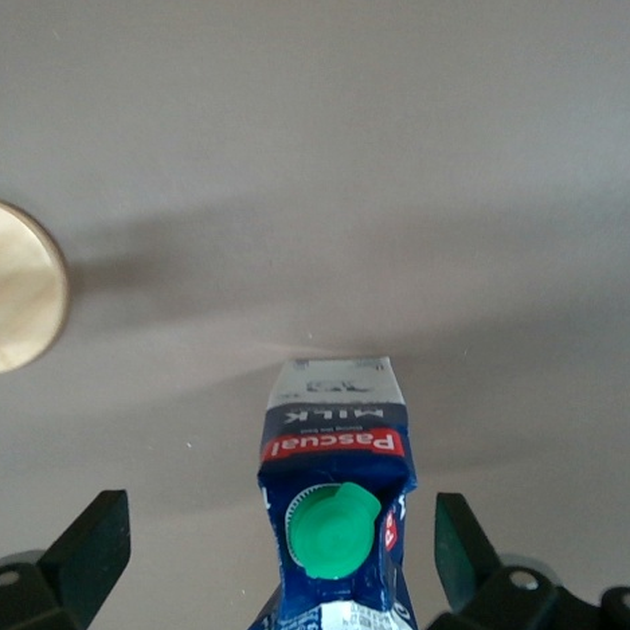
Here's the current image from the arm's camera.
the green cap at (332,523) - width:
1.2 inches.
